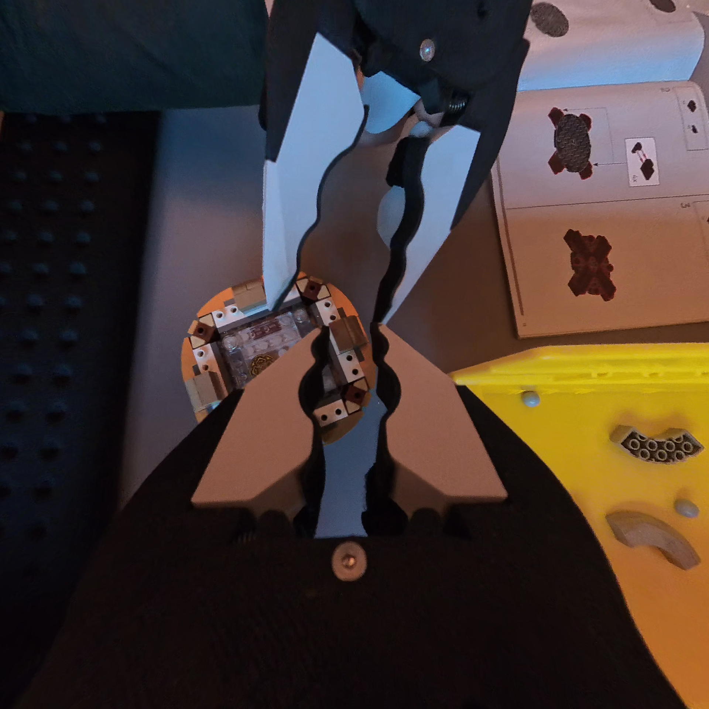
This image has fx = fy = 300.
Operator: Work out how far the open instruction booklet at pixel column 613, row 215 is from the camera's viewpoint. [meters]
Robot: approximately 0.222 meters
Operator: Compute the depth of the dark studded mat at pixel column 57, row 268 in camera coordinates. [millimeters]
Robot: approximately 187 millimeters
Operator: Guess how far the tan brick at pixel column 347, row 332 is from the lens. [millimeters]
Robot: approximately 158 millimeters
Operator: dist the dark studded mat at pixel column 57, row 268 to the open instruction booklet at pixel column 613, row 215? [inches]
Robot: approximately 15.1 inches
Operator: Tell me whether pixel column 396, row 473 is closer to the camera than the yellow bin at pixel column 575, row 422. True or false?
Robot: true
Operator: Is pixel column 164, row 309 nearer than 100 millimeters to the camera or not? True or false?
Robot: false
